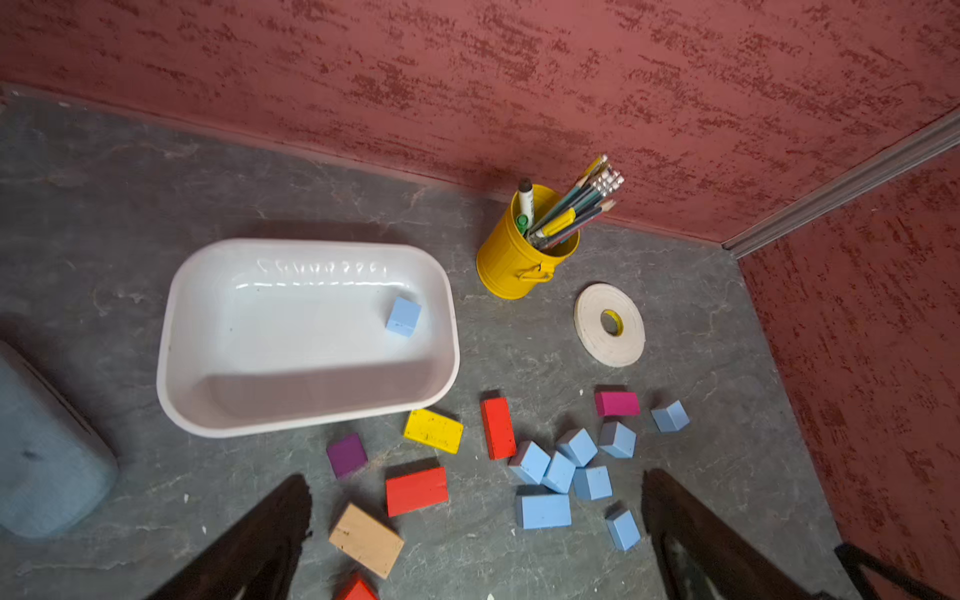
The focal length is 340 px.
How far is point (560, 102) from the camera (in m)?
0.412
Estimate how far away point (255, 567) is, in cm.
7.3
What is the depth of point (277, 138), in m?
0.446
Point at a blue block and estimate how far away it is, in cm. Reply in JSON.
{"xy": [575, 444], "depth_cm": 39.4}
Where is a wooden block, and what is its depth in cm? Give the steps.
Position in the image: (361, 536)
Opposite edges: (338, 521), (395, 560)
Size in pixels = √((395 − 338)² + (560 − 521)²) = 69 px
Physical size ≈ 5.9 cm
Distance from the camera = focal length × physical size / size in pixels = 340 × 5.9 / 69 = 29.1 cm
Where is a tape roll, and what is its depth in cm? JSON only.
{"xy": [615, 348], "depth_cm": 49.5}
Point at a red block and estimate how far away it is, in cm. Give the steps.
Position in the image: (418, 490)
Opposite edges: (387, 498), (446, 484)
Size in pixels = √((446 − 387)² + (498 − 484)²) = 61 px
Physical size ≈ 5.9 cm
Distance from the camera = focal length × physical size / size in pixels = 340 × 5.9 / 61 = 32.9 cm
